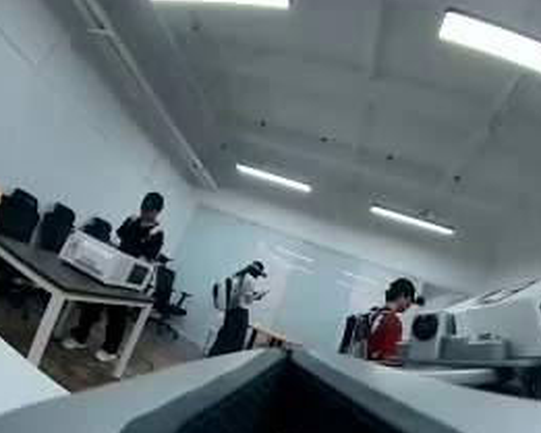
Depth of the spot at pixel (287, 11) from the viewer in metres? No need to be exact.
roughly 2.8 meters
Hey, which is nearer the camera, the spot at pixel (146, 71) or the spot at pixel (61, 98)?
the spot at pixel (61, 98)
what depth is the spot at pixel (173, 293) at
Answer in metres. No need to be exact.
roughly 5.4 meters
Which is further into the scene, the spot at pixel (255, 266) or the spot at pixel (71, 141)?
the spot at pixel (255, 266)
From the camera, how far is the spot at pixel (98, 204) in metres? No need to be exact.
roughly 3.9 meters
